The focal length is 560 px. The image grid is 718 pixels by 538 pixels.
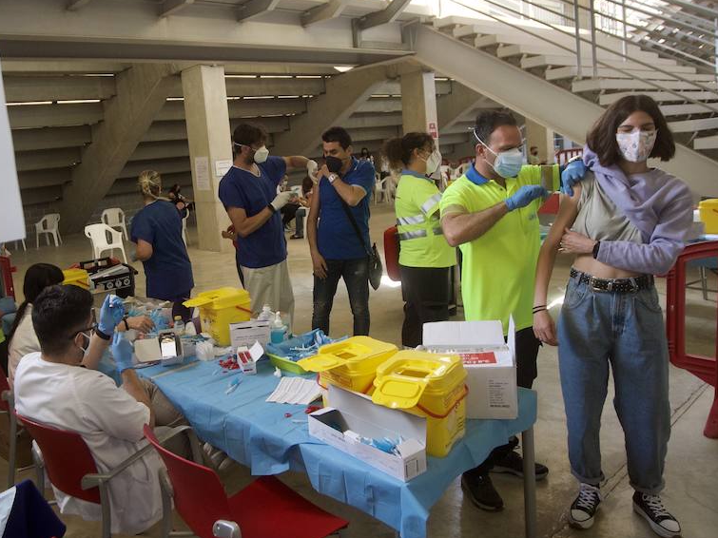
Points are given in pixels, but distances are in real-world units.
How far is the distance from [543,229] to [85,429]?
22.0 feet

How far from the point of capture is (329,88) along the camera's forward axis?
37.6ft

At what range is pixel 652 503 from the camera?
2629mm

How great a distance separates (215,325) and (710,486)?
93.2 inches

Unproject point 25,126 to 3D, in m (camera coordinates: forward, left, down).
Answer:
(8.20, 5.49, -2.32)

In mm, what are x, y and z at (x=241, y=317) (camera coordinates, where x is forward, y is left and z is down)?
(2810, 616, 239)

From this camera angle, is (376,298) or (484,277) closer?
(484,277)

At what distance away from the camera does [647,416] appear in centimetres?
249

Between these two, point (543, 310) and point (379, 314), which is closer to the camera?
point (543, 310)

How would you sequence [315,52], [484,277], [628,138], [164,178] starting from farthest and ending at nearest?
[164,178] → [315,52] → [484,277] → [628,138]

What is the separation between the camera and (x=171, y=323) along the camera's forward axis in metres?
3.00

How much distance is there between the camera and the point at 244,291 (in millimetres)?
2843

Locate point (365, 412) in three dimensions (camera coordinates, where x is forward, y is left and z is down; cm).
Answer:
(184, 0, 44)

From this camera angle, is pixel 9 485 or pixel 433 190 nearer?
pixel 9 485

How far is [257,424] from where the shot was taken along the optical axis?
198cm

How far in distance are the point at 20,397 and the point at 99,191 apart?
943 cm

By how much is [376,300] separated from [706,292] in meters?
2.94

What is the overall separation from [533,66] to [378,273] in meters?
3.96

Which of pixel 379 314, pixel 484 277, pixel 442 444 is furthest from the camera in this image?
pixel 379 314

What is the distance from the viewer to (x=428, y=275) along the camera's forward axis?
374 cm

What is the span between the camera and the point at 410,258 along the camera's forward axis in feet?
12.2

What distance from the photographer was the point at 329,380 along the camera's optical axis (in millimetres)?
1845

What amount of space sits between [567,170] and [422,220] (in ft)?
4.28
